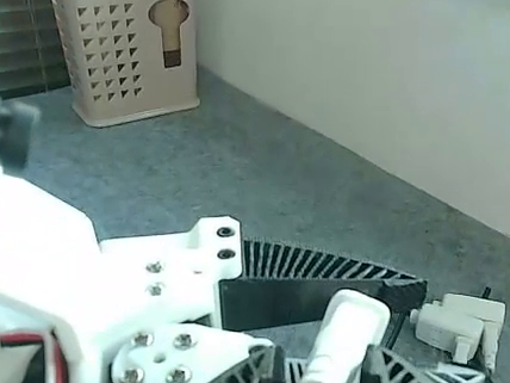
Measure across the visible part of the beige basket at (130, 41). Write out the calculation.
Physical size ≈ 15.1 cm
Edges: (63, 48), (195, 42)
Apparent size = √((195 - 63)² + (48 - 42)²) = 132 px
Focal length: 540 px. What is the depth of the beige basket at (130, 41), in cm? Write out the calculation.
Distance from the camera = focal length · physical size / apparent size = 540 · 15.1 / 132 = 61.8 cm
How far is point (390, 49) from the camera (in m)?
0.585
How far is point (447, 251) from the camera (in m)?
0.480
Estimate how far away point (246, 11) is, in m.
0.699
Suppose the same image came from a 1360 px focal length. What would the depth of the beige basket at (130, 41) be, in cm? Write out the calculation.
Distance from the camera = focal length · physical size / apparent size = 1360 · 15.1 / 132 = 155.6 cm
